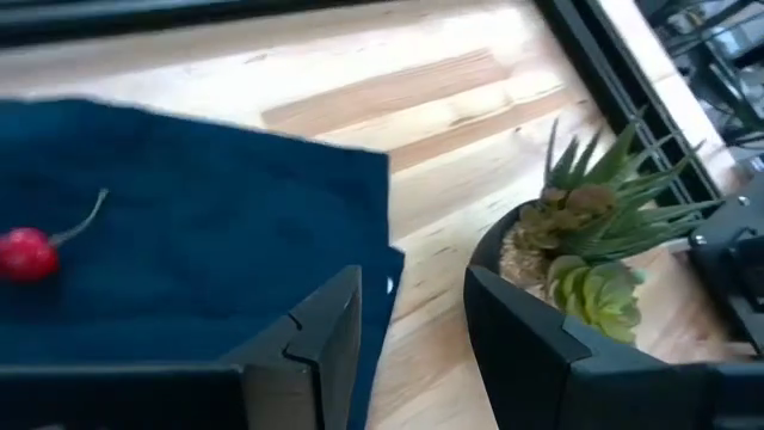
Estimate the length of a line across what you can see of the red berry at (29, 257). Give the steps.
Real span ≈ 2.4 cm
Endpoints: (29, 228), (29, 281)
Span in the image = 281 - 228 = 53 px
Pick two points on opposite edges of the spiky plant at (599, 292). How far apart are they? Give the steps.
Real span ≈ 5.4 cm
Endpoints: (549, 267), (639, 312)
Span in the image = sqrt((639 - 549)^2 + (312 - 267)^2) = 101 px
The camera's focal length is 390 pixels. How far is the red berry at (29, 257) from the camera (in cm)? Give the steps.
Depth = focal length * real span / span in the image = 390 * 2.4 / 53 = 17.7 cm
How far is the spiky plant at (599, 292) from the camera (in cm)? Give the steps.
Depth = focal length * real span / span in the image = 390 * 5.4 / 101 = 20.9 cm
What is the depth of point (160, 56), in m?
0.24
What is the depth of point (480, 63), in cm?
34.4
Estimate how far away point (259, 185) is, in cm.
23.1
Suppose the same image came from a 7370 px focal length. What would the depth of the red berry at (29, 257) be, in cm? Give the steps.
Depth = focal length * real span / span in the image = 7370 * 2.4 / 53 = 333.7 cm
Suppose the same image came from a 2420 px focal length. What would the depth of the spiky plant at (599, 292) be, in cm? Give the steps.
Depth = focal length * real span / span in the image = 2420 * 5.4 / 101 = 129.4 cm
